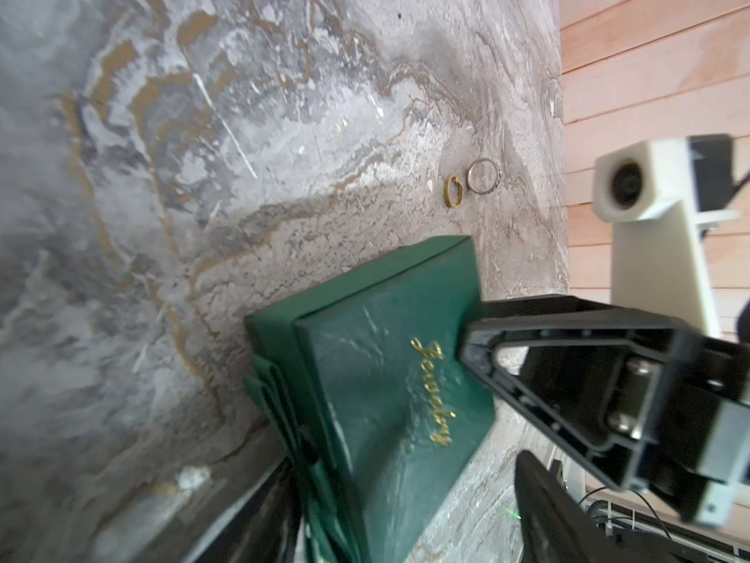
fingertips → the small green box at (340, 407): 3 cm
